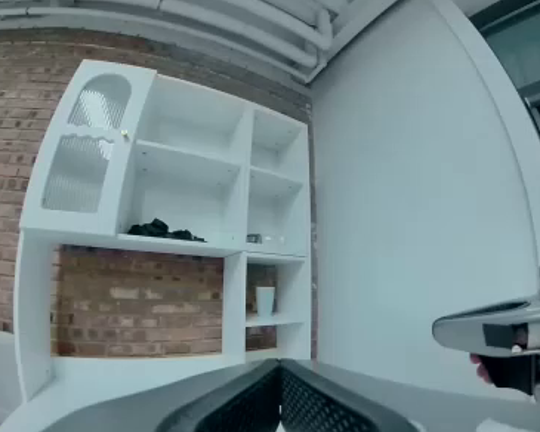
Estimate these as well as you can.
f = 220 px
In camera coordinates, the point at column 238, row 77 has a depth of 145 cm.
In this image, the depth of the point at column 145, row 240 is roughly 62 cm.
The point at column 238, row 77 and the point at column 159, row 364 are 171 cm apart.
